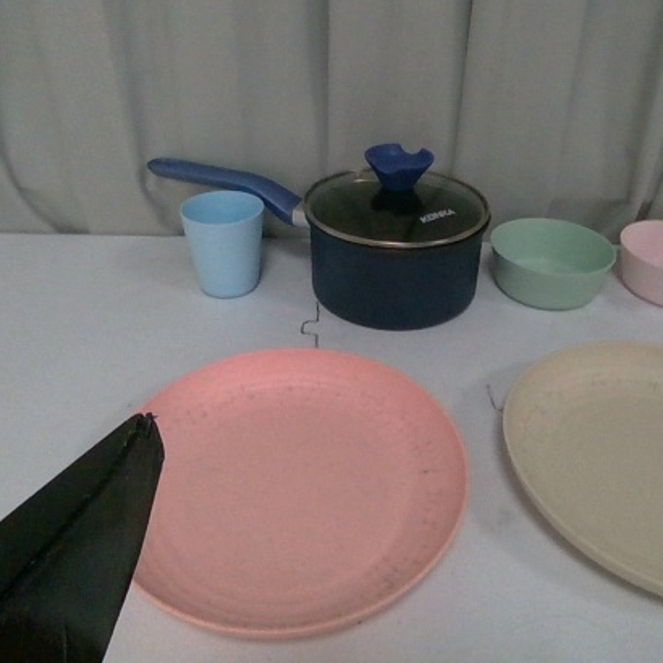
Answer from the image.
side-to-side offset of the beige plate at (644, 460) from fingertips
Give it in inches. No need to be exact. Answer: 8 inches right, approximately.
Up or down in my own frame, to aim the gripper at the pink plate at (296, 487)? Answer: Move down.
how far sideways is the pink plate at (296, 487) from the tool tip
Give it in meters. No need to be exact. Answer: From here, 0.04 meters left.
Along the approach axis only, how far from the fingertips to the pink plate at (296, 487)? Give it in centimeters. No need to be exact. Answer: Roughly 22 centimeters ahead of the tips.
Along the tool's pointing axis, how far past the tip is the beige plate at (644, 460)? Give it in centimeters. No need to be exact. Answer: It's 24 centimeters.
